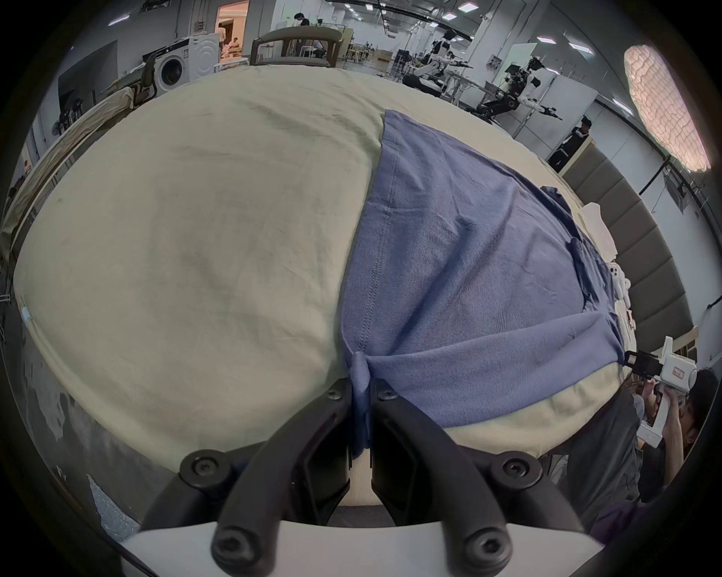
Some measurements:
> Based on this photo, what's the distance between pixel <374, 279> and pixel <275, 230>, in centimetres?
7.7 cm
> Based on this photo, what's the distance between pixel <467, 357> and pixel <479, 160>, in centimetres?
34.1 cm
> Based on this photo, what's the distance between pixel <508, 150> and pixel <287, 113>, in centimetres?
66.2 cm
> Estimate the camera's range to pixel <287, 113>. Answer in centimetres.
22.8 cm
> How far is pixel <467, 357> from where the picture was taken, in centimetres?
14.0 cm
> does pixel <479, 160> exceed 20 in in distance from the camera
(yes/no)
no
